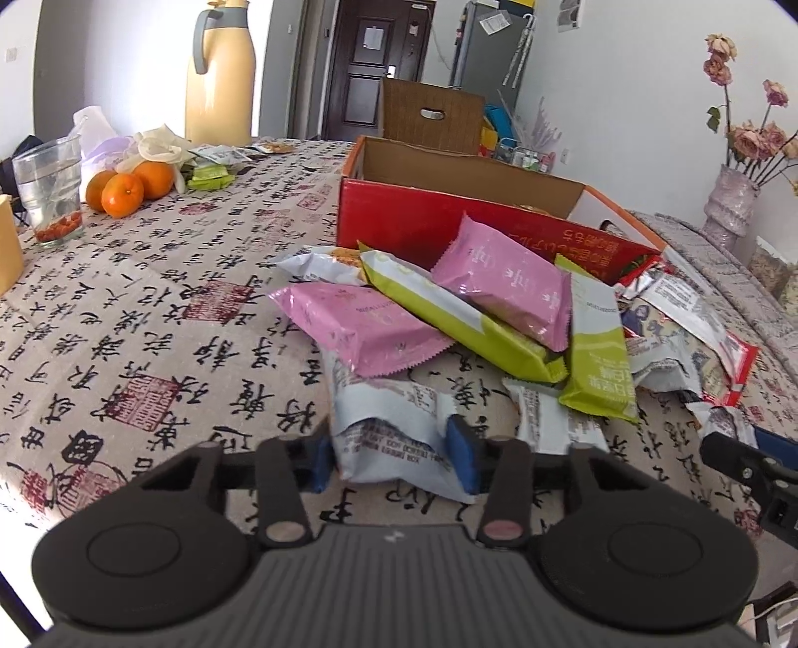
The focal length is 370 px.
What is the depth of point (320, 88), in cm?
365.6
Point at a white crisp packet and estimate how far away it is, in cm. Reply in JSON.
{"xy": [386, 426], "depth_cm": 13.4}
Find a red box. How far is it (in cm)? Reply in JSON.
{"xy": [405, 199], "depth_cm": 25.5}
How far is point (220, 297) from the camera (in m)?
0.230
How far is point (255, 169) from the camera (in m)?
0.481
